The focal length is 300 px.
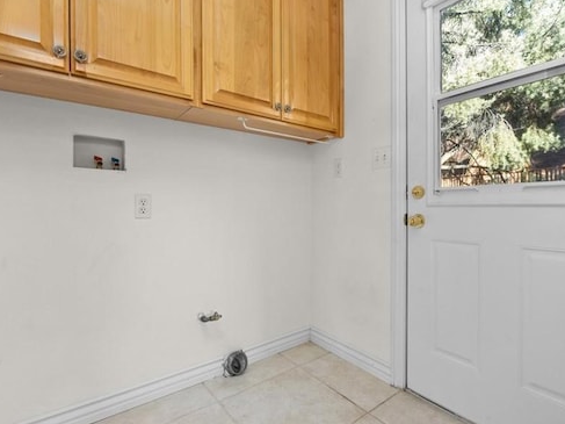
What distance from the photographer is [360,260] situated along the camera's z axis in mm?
1850

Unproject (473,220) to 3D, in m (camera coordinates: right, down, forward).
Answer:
(0.87, 0.04, 1.31)

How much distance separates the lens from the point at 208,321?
5.76 feet

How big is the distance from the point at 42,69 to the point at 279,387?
1749 millimetres

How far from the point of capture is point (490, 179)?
1.27 meters

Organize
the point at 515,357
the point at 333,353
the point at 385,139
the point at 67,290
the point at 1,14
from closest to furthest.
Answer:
the point at 1,14
the point at 515,357
the point at 67,290
the point at 385,139
the point at 333,353

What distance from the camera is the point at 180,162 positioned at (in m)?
1.67

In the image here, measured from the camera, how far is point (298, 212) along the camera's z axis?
7.04 ft

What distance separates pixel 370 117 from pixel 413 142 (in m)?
0.33

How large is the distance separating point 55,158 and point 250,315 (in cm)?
131

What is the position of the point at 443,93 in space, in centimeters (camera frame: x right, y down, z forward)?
(79, -58, 142)

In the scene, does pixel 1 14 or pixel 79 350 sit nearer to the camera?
pixel 1 14

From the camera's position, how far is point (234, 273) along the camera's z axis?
6.17 feet

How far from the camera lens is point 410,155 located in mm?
1549

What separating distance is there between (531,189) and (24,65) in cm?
188

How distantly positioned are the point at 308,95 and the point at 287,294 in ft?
4.28

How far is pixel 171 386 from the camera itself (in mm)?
1655

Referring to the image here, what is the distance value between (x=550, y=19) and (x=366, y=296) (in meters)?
1.55

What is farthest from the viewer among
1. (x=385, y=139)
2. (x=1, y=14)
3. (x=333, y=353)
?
(x=333, y=353)

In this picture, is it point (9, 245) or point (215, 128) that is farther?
point (215, 128)

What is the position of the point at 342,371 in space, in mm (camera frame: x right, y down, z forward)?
(368, 953, 1808)

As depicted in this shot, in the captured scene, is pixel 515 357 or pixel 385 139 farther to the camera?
pixel 385 139

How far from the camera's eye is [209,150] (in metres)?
1.76
